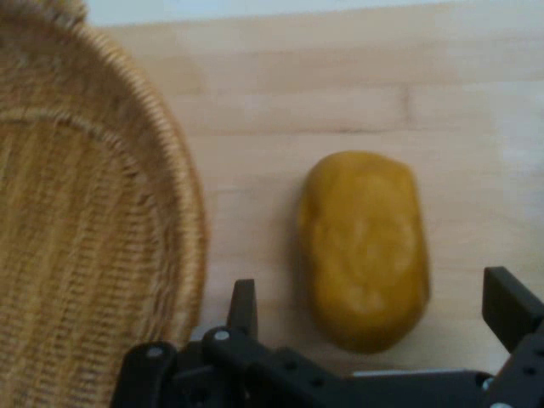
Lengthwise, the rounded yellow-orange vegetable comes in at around 0.088 metres.
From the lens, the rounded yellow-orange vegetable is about 0.214 metres away.
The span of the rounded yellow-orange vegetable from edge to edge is 0.052 metres.
